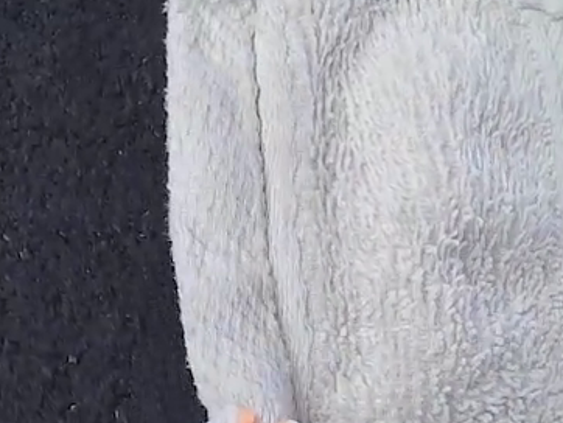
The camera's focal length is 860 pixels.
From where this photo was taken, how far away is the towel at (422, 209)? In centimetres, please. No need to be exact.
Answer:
Roughly 12 cm
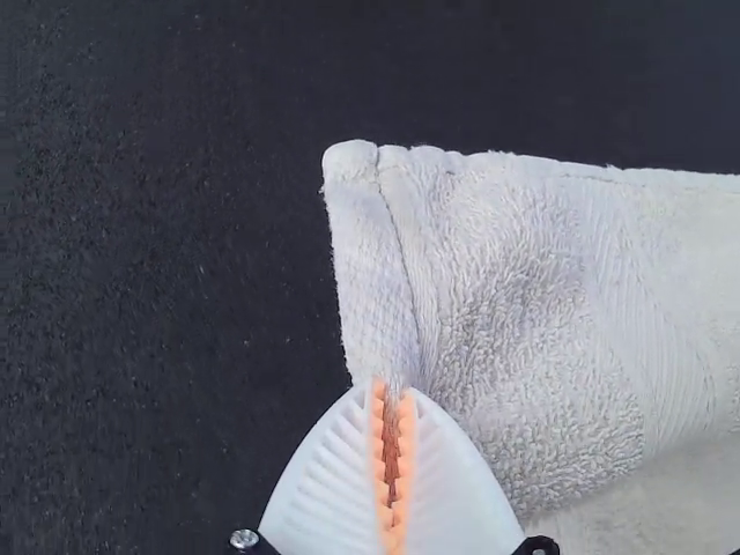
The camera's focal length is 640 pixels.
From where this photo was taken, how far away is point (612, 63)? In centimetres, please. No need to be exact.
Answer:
Roughly 25 cm
